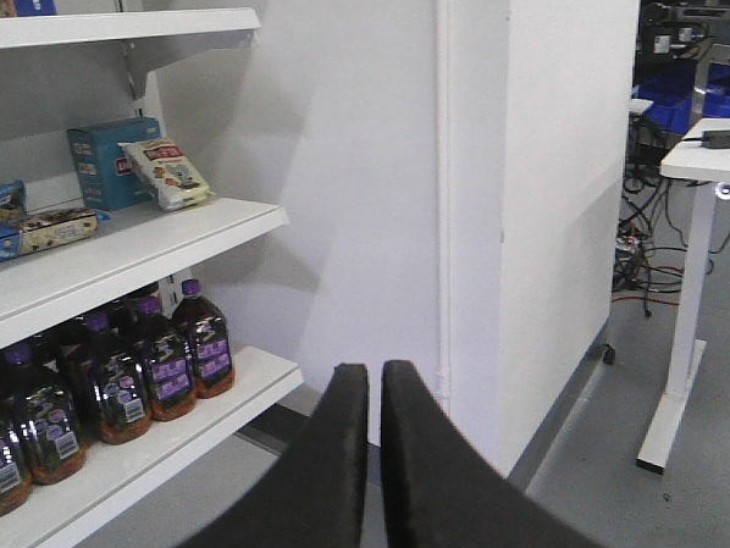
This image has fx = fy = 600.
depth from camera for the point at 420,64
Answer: roughly 96.5 centimeters
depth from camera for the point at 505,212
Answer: roughly 99.4 centimeters
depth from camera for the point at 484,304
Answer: roughly 106.2 centimeters
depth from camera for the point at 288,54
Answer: roughly 111.2 centimeters
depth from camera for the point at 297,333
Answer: roughly 138.0 centimeters
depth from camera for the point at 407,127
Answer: roughly 102.1 centimeters
